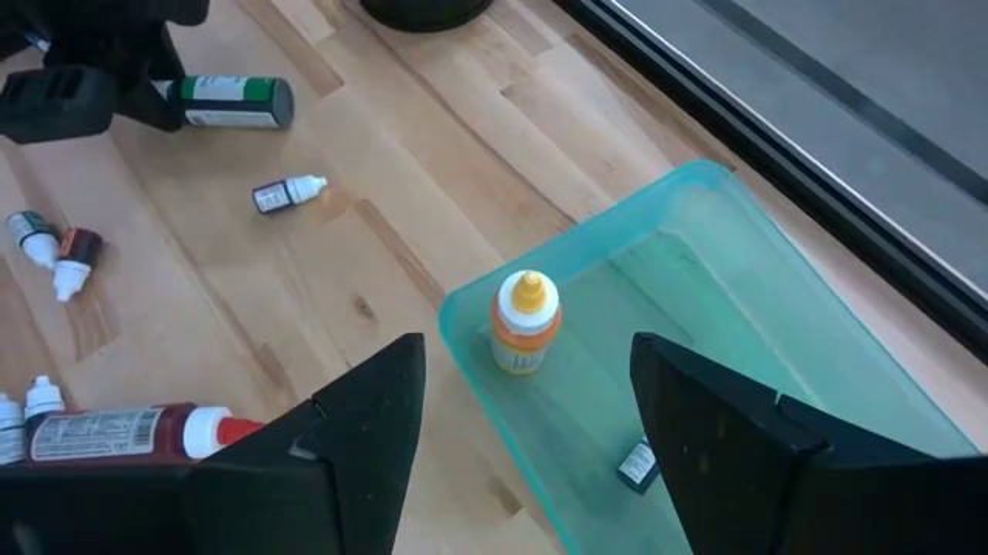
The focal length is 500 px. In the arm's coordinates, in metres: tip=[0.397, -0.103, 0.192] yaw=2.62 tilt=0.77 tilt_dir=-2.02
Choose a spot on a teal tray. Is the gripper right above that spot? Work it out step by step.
Teal tray: at (676, 267)
Spot straight below the gripper: (535, 445)
Offset right in the image ≈ 0.098 m
Offset up in the image ≈ 0.114 m
Image right, in the arm's axes = (cos(yaw), sin(yaw)) = (cos(2.62), sin(2.62)) = (-0.867, 0.498)
Image up, in the arm's axes = (-sin(yaw), cos(yaw)) = (-0.498, -0.867)
Move = offset right × image right + offset up × image up = 0.098 × (-0.867, 0.498) + 0.114 × (-0.498, -0.867) = (-0.142, -0.050) m
Goal = tip + move = (0.397, -0.103) + (-0.142, -0.050) = (0.255, -0.153) m
Length of the move = √((-0.142)² + (-0.050)²) = 0.151 m
Lined up (within 0.02 m)? 0.151 ≥ 0.02, so no
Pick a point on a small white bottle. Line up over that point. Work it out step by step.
Small white bottle: at (289, 191)
Spot straight below the gripper: (535, 445)
Offset right in the image ≈ -0.163 m
Offset up in the image ≈ 0.163 m
Image right, in the arm's axes = (cos(yaw), sin(yaw)) = (cos(2.62), sin(2.62)) = (-0.867, 0.498)
Image up, in the arm's axes = (-sin(yaw), cos(yaw)) = (-0.498, -0.867)
Move = offset right × image right + offset up × image up = -0.163 × (-0.867, 0.498) + 0.163 × (-0.498, -0.867) = (0.060, -0.222) m
Goal = tip + move = (0.397, -0.103) + (0.060, -0.222) = (0.457, -0.325) m
Length of the move = √(0.060² + (-0.222)²) = 0.230 m
Lined up before moving (within 0.02 m)? 0.230 ≥ 0.02, so no
